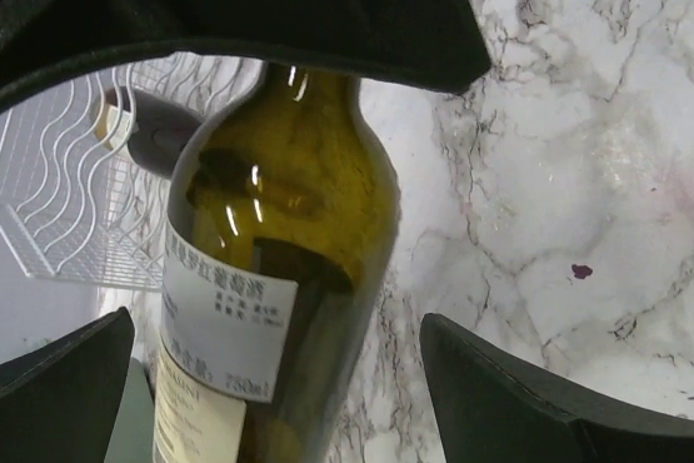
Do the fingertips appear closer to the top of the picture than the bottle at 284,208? No.
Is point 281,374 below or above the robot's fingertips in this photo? In the photo, point 281,374 is below the robot's fingertips.
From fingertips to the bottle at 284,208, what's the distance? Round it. Around 4 centimetres to the bottle at 284,208.
